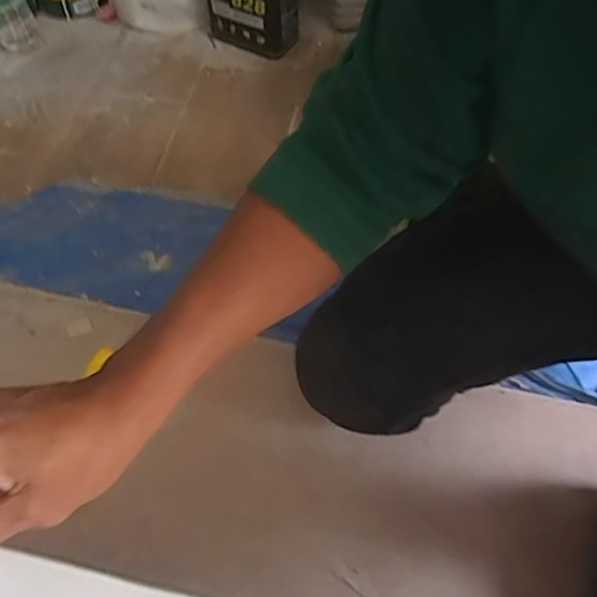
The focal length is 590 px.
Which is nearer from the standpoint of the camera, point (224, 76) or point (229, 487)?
point (229, 487)

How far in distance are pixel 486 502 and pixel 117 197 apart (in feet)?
2.158

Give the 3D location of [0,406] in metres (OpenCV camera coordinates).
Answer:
(-0.168, 0.060, 0.327)

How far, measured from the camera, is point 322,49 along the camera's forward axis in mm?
1076

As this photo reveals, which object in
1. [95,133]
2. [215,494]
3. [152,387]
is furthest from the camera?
[95,133]

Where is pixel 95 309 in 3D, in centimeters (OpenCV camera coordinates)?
(-27.9, 1.4, 79.3)

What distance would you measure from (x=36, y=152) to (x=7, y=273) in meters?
0.244

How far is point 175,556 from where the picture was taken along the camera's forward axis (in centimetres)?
62.0

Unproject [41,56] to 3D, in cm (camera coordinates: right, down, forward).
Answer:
(-50.0, -47.0, 108.5)

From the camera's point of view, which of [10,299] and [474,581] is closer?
[474,581]

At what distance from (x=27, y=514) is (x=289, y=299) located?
19.3cm

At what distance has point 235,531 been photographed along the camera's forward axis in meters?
0.648

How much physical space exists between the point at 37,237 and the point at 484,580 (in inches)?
28.85

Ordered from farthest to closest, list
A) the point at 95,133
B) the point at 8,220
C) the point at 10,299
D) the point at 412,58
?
the point at 95,133 → the point at 8,220 → the point at 10,299 → the point at 412,58

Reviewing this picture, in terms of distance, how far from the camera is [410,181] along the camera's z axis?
354mm

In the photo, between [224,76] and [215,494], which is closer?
[215,494]

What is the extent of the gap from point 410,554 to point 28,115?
0.917m

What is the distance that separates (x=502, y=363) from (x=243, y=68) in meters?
0.770

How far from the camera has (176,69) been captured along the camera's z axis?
108.0 centimetres

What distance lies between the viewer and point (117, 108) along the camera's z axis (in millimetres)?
1023

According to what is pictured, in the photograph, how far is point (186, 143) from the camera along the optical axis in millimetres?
957

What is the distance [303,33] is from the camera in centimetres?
109.5

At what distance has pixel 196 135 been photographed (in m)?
0.970
